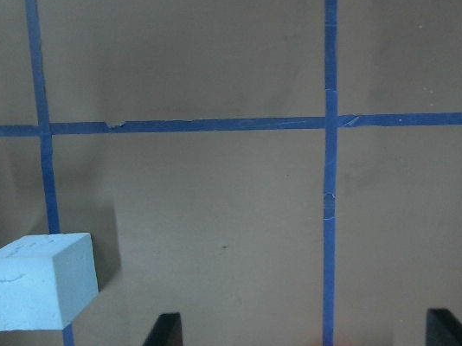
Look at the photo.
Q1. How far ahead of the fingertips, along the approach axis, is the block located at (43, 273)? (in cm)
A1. 13

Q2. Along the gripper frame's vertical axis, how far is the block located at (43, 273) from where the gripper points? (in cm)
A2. down by 3

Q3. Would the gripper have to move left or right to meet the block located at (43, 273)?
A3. left

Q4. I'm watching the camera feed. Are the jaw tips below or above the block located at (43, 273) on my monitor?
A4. below

